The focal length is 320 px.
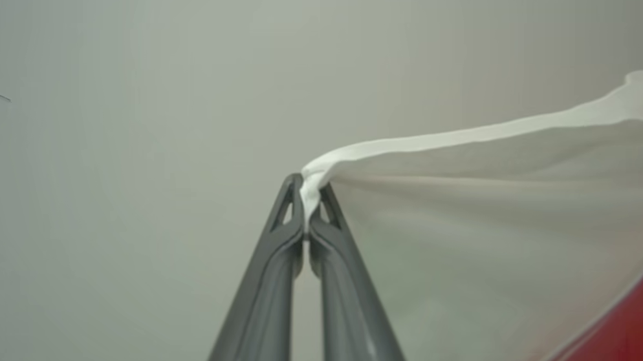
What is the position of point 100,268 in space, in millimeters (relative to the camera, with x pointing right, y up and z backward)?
(-272, -110, -370)

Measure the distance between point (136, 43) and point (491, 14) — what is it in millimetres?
405

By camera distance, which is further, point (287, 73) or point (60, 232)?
point (60, 232)

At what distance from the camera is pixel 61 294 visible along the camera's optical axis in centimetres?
38.1

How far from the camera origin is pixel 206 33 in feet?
1.121

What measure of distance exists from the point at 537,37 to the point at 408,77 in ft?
0.466

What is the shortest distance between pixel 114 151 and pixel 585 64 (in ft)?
1.804

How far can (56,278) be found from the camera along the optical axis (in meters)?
0.381

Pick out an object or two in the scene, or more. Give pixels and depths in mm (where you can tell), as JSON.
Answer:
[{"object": "pale wall", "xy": [139, 101], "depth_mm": 359}, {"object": "garment", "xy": [495, 230]}]

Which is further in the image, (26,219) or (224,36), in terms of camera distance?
(26,219)

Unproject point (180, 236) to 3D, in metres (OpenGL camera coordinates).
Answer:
(-0.164, -0.065, -0.360)

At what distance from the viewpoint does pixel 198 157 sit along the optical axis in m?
0.347

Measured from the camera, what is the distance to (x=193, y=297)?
37.2 cm

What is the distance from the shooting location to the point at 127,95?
359 millimetres

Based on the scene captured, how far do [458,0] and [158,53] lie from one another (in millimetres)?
341

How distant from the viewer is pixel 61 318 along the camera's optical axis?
15.08 inches

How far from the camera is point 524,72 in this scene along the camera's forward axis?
0.345m
